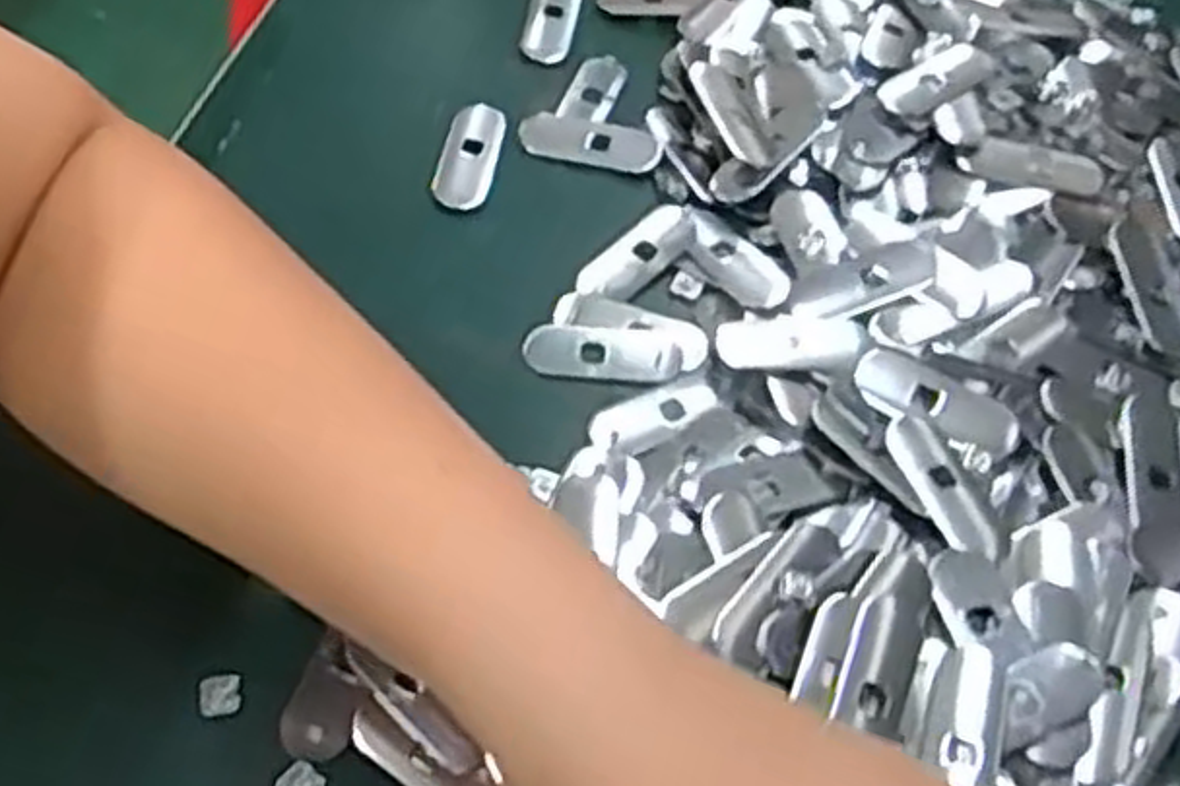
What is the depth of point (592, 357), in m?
0.397
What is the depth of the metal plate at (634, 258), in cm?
42.7
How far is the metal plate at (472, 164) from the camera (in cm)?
45.6
